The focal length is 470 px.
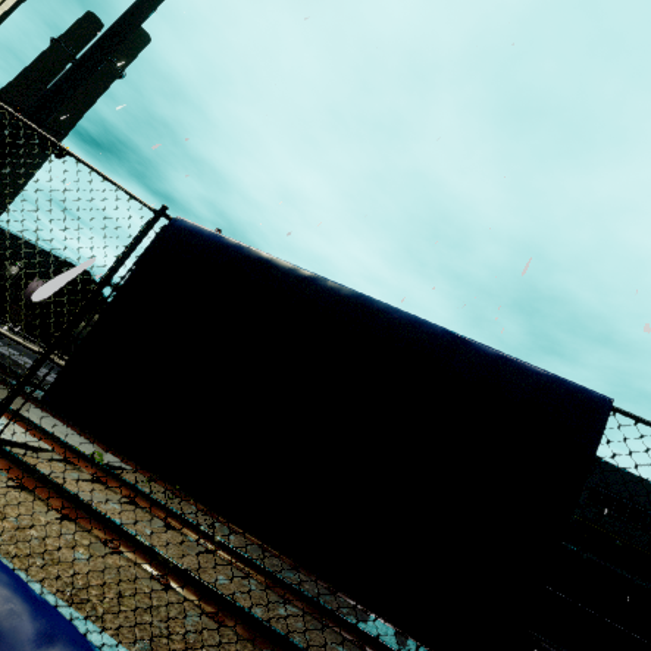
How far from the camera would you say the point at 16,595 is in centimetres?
282

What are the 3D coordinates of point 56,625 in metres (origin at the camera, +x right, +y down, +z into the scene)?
(-1.48, 1.69, 2.77)

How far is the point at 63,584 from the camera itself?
416 centimetres

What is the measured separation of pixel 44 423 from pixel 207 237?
7.60 m

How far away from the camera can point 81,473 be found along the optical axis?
7.67 m

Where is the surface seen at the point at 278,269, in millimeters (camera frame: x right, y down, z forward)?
(-361, -455, 4035)

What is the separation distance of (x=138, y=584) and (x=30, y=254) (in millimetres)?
56547

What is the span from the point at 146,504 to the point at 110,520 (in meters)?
2.30

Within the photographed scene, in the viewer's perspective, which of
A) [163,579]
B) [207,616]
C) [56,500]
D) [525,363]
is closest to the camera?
[525,363]

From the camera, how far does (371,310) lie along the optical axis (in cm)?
368

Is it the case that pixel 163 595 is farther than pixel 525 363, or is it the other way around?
pixel 163 595

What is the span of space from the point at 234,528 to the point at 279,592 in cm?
298

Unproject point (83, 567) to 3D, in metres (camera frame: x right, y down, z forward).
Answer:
(-2.18, 2.24, 4.51)

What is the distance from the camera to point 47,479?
5.71 m

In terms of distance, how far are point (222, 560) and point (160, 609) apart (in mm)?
2632

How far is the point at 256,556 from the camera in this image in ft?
27.4

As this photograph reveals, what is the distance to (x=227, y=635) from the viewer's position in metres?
4.36

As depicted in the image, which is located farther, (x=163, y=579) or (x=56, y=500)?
(x=56, y=500)

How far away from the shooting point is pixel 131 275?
14.2 feet

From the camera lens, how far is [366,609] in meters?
7.91

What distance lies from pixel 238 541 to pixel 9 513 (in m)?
4.54

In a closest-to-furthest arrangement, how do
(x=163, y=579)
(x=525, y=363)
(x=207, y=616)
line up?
(x=525, y=363), (x=207, y=616), (x=163, y=579)
